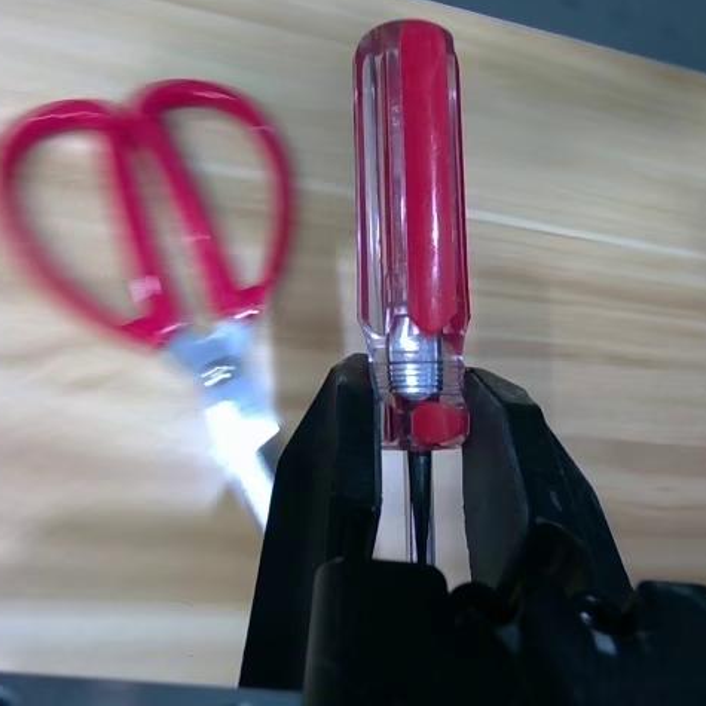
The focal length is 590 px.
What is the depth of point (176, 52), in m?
0.21
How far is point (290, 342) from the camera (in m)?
0.19
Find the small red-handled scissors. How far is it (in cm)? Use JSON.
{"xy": [153, 245], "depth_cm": 18.6}
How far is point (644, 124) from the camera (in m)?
0.24
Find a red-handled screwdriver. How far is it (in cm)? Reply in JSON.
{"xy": [412, 216], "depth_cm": 11.9}
